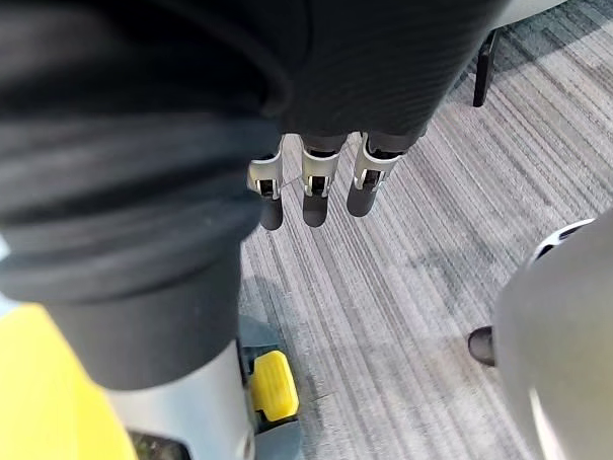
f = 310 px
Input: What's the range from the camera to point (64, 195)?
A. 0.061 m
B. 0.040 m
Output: B. 0.040 m
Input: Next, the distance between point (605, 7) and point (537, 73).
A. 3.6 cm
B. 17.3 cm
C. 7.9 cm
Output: B. 17.3 cm
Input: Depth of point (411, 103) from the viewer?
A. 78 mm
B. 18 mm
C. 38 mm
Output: A. 78 mm
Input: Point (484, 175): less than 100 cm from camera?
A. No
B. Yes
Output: B. Yes
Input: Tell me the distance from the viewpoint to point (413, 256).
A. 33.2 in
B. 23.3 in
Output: B. 23.3 in
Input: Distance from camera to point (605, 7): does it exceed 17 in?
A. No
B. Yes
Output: B. Yes
